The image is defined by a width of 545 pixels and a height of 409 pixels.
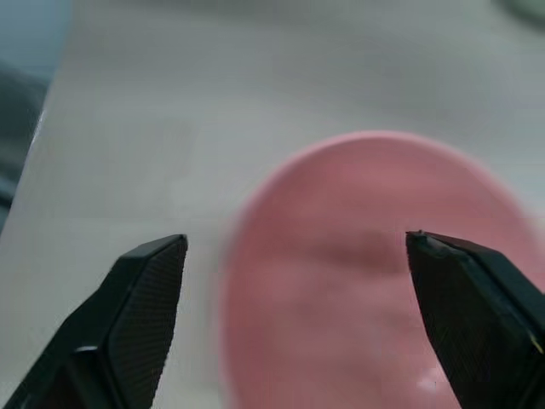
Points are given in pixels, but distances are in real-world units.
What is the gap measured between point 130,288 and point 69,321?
1.2 centimetres

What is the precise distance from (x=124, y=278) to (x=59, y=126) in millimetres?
130

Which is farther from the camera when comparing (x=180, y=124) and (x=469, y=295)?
(x=180, y=124)

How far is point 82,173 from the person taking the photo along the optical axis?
6.25 inches

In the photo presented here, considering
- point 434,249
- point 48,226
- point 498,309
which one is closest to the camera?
point 498,309

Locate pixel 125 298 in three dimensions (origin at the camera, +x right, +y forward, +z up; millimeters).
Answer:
(-27, 63, -18)

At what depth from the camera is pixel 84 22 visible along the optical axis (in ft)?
0.589

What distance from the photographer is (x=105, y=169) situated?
16.1 centimetres

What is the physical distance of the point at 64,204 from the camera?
0.503ft

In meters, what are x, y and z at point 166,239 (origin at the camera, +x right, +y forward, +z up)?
(-0.030, 0.099, -0.010)

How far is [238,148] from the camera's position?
177 millimetres

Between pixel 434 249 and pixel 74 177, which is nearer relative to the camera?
pixel 434 249

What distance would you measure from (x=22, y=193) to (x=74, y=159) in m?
0.026

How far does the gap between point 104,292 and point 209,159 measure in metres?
0.114

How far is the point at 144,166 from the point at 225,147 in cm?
4.1

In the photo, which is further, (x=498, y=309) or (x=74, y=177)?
(x=74, y=177)

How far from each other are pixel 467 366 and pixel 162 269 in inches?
2.75

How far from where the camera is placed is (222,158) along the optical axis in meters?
0.174

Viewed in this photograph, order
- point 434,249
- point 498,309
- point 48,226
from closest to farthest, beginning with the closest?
point 498,309 → point 434,249 → point 48,226

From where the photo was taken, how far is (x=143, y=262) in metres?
0.071

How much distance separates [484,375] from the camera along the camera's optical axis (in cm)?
6.3

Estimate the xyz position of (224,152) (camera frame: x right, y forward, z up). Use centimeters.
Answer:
(-2.3, 17.5, 2.7)

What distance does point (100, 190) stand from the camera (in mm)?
158
